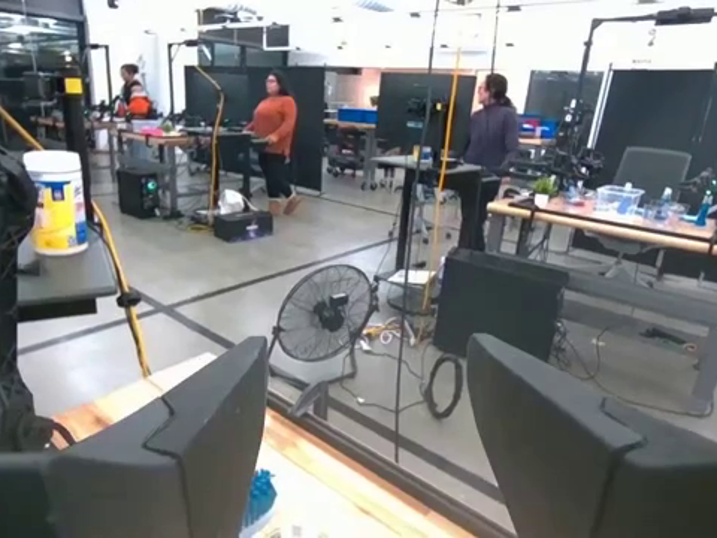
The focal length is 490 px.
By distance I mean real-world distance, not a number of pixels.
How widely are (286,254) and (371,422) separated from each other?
243.1 centimetres

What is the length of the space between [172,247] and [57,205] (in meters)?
3.50

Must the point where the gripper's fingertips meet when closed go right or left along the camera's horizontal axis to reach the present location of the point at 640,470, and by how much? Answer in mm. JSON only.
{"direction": "right", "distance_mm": 30}

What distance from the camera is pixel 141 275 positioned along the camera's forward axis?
11.936 ft

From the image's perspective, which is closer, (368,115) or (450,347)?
(450,347)

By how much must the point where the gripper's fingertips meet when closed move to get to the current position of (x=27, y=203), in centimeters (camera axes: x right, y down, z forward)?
(-37.4, -9.2, 40.5)

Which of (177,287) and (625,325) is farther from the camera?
(177,287)

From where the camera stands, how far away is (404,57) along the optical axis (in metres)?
5.20

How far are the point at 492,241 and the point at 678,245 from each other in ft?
3.09

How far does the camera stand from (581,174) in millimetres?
3003

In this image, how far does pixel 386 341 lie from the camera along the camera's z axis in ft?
9.64

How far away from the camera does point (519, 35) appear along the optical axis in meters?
4.74

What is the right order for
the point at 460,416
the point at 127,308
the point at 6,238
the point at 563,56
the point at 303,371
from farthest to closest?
the point at 563,56
the point at 303,371
the point at 460,416
the point at 127,308
the point at 6,238

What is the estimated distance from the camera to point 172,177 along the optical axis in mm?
5191

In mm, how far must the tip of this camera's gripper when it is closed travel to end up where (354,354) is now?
2662

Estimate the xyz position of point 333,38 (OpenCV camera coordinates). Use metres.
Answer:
(-0.284, -2.583, 5.407)

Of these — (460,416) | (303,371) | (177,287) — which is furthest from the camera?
(177,287)

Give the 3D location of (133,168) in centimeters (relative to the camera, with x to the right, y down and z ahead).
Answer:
(-248.9, -111.5, 518.3)

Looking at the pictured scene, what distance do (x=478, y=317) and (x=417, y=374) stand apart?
451mm

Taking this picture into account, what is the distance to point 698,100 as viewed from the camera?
3.44m

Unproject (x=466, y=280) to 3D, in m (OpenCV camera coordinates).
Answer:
(0.573, 0.061, 2.633)

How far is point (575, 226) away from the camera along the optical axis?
99.19 inches

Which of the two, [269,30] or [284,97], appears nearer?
[284,97]

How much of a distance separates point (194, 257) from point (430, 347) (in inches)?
89.60

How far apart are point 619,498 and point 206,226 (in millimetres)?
5202

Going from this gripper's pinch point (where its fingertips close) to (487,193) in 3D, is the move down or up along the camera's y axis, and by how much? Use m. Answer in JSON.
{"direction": "up", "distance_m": 0.499}

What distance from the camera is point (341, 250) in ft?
14.98
